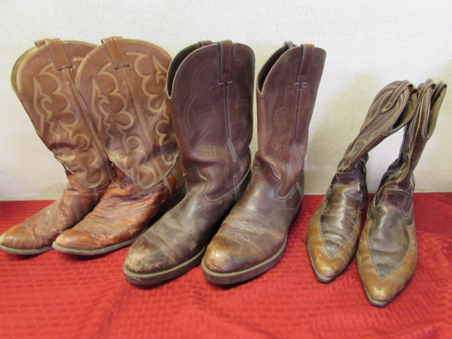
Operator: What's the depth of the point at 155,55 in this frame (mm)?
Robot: roughly 486 millimetres
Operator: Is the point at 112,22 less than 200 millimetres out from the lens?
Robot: no
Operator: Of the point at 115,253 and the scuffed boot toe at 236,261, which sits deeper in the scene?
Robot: the point at 115,253
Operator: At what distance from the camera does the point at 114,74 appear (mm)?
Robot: roughly 477 millimetres
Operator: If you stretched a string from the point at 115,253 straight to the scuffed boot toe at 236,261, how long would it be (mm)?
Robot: roughly 209 millimetres
